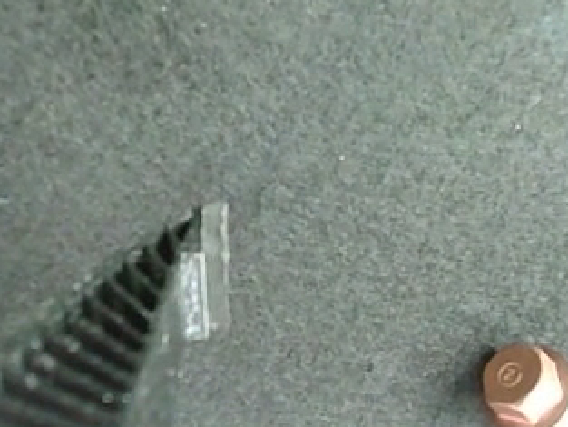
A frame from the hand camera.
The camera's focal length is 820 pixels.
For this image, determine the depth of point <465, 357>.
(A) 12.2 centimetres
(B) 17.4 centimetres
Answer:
(B) 17.4 centimetres
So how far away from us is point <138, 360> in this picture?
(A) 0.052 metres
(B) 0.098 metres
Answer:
(B) 0.098 metres
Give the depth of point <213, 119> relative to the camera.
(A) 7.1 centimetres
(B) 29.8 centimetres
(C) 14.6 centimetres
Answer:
(C) 14.6 centimetres
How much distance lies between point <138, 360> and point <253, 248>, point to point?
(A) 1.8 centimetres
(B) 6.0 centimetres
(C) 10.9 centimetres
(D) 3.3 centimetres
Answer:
(B) 6.0 centimetres
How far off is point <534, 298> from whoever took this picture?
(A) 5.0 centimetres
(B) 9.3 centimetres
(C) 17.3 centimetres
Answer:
(C) 17.3 centimetres
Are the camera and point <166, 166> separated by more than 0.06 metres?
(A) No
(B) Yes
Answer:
(B) Yes
